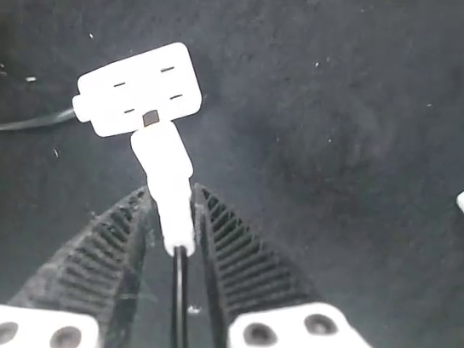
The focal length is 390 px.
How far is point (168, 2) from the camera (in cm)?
16.9
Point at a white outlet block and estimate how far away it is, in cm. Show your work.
Pixel: (155, 79)
Endpoints: (76, 112), (194, 74)
Apparent size = √((194 − 76)² + (112 − 74)²) = 124 px
Actual size ≈ 5.5 cm
Distance = focal length × actual size / apparent size = 390 × 5.5 / 124 = 17.3 cm
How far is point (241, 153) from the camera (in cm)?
18.9
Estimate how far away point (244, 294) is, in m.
0.083
